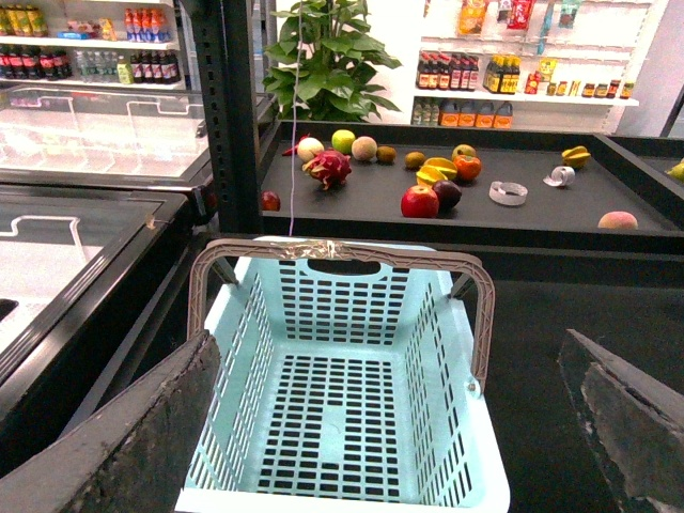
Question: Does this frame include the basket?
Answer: Yes

